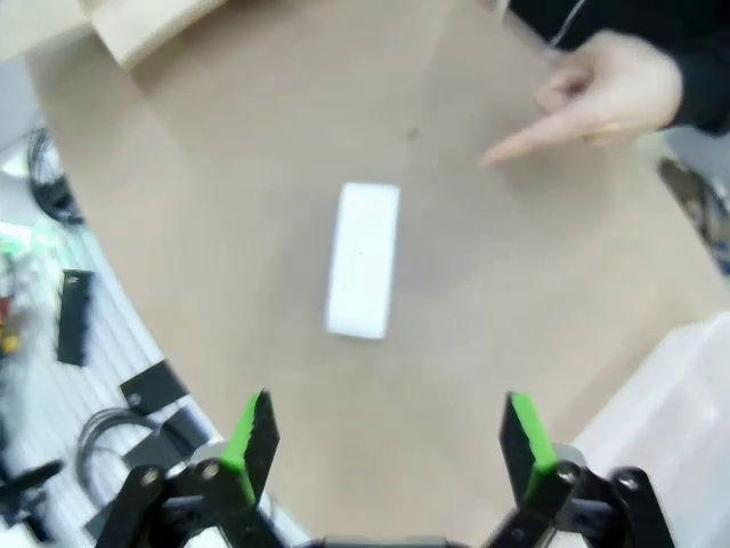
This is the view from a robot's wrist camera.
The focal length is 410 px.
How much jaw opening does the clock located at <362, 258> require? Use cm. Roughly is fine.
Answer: 5 centimetres
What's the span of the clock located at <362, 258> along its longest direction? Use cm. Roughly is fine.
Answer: 13 centimetres
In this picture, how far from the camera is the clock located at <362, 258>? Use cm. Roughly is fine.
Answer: 34 centimetres
